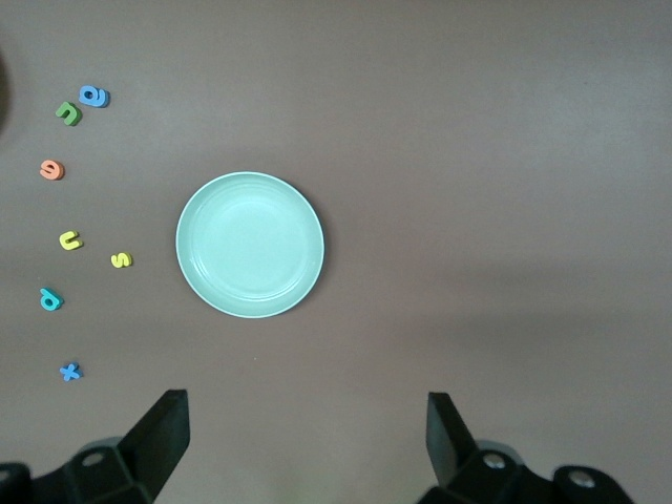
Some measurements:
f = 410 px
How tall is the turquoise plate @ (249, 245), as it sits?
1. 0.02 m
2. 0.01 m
1.
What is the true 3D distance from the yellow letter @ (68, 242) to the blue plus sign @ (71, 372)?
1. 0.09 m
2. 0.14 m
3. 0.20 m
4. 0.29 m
3.
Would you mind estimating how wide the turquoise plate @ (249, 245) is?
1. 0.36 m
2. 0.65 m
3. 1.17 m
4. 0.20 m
4.
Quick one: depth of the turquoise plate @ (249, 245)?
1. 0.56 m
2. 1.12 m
1.
